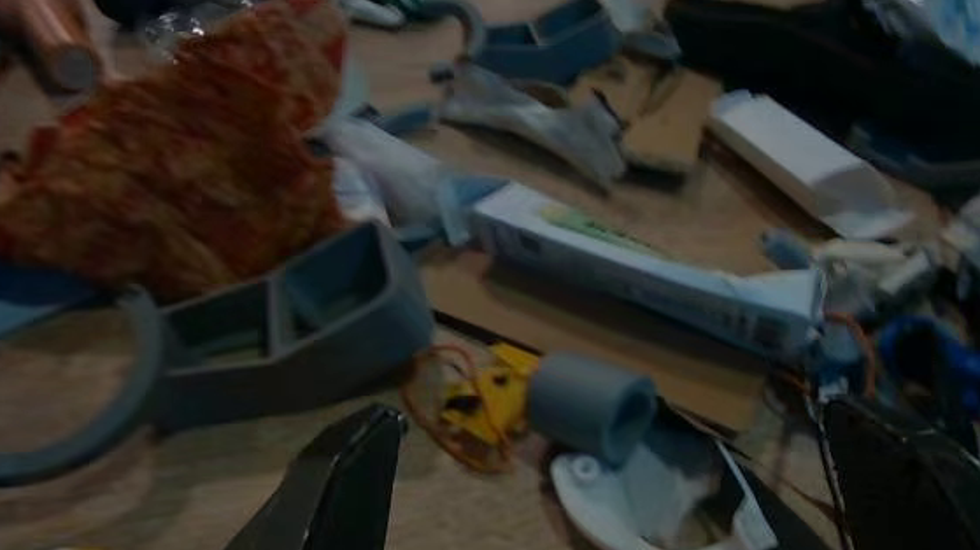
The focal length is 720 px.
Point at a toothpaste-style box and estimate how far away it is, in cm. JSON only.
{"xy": [635, 263], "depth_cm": 23.9}
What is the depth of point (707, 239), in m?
0.311
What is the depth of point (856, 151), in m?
0.366
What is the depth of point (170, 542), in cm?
19.4
